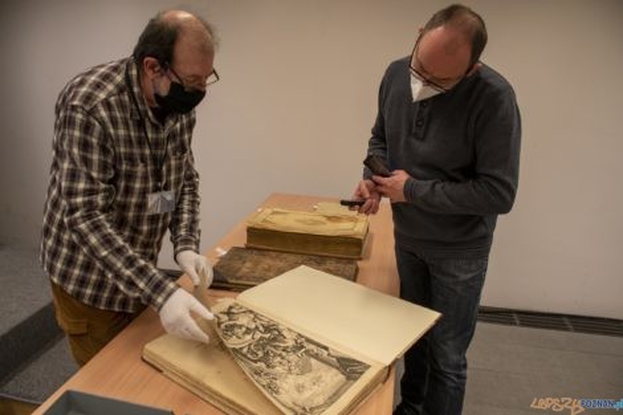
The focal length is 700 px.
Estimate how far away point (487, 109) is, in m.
1.888
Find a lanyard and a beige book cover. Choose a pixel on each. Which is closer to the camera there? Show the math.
Lanyard: pixel (147, 137), depth ≈ 183.6 cm
Beige book cover: pixel (308, 232), depth ≈ 226.4 cm
Compare the depths: 183.6 < 226.4
Closer to the camera: lanyard
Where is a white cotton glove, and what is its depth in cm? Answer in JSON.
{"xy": [183, 316], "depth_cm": 164.8}
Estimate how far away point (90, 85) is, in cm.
175.2
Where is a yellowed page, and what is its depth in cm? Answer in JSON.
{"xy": [341, 313], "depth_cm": 180.7}
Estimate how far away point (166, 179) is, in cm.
193.0
